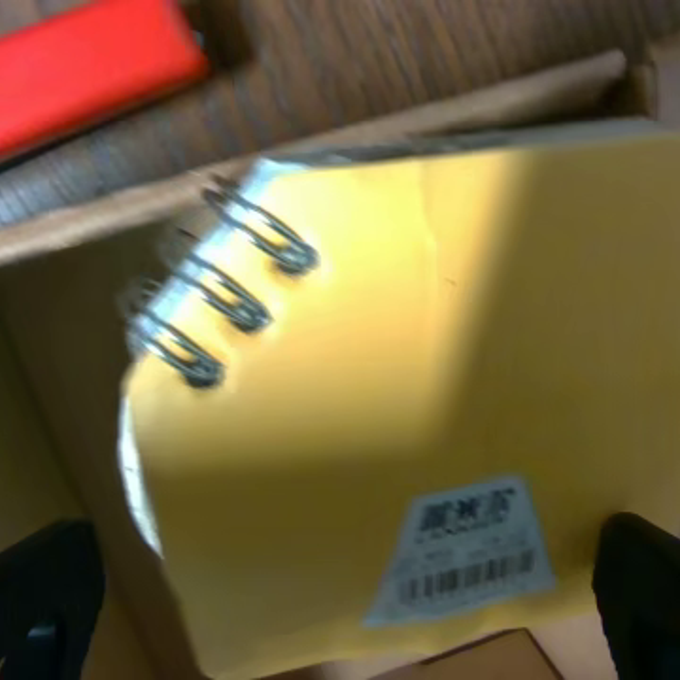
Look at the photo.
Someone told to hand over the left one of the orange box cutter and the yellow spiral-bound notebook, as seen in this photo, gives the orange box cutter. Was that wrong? No.
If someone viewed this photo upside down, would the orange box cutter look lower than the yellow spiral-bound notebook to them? Yes.
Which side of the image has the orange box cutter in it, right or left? Left.
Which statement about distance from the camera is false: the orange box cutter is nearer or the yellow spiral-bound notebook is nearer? The orange box cutter is nearer.
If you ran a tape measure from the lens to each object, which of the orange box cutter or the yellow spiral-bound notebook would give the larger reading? The orange box cutter.
